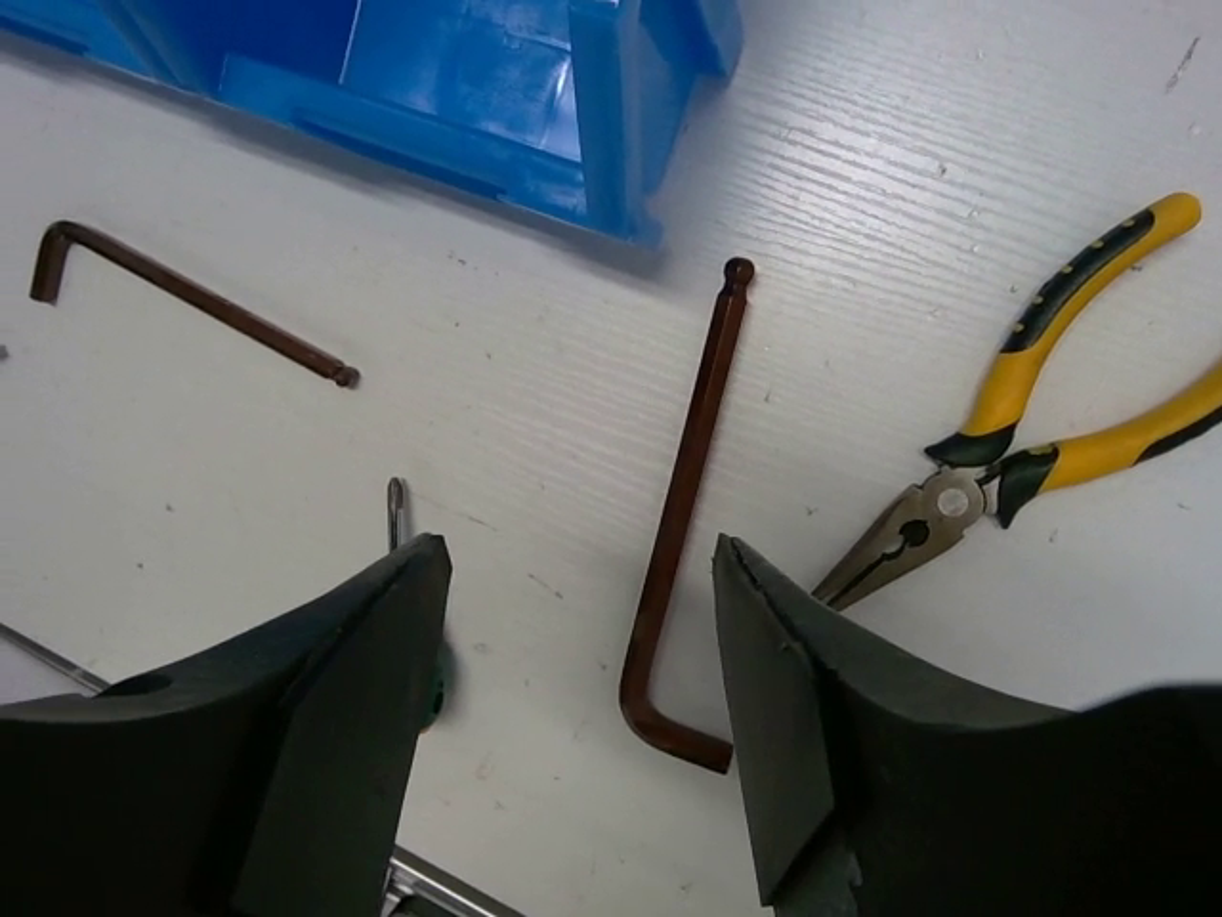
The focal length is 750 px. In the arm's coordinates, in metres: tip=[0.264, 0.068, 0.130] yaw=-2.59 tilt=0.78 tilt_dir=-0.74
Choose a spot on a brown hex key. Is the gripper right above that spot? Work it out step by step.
Brown hex key: at (652, 725)
Where the gripper would land: (682, 472)
Offset right in the image ≈ -0.010 m
Offset up in the image ≈ -0.097 m
Image right, in the arm's axes = (cos(yaw), sin(yaw)) = (cos(-2.59), sin(-2.59)) = (-0.852, -0.524)
Image up, in the arm's axes = (-sin(yaw), cos(yaw)) = (0.524, -0.852)
Move = offset right · image right + offset up · image up = -0.010 · (-0.852, -0.524) + (-0.097) · (0.524, -0.852) = (-0.042, 0.088) m
New position = tip + move = (0.264, 0.068) + (-0.042, 0.088) = (0.222, 0.156) m
Length of the move = √((-0.042)² + 0.088²) = 0.098 m
Lined up (within 0.02 m)? 0.098 ≥ 0.02, so no
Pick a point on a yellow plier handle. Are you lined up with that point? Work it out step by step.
Yellow plier handle: at (1165, 220)
Where the gripper would land: (682, 472)
Offset right in the image ≈ 0.134 m
Offset up in the image ≈ 0.077 m
Image right, in the arm's axes = (cos(yaw), sin(yaw)) = (cos(-2.59), sin(-2.59)) = (-0.852, -0.524)
Image up, in the arm's axes = (-sin(yaw), cos(yaw)) = (0.524, -0.852)
Move = offset right · image right + offset up · image up = 0.134 · (-0.852, -0.524) + 0.077 · (0.524, -0.852) = (-0.074, -0.136) m
New position = tip + move = (0.264, 0.068) + (-0.074, -0.136) = (0.190, -0.068) m
Length of the move = √((-0.074)² + (-0.136)²) = 0.155 m
Lined up (within 0.02 m)? 0.155 ≥ 0.02, so no
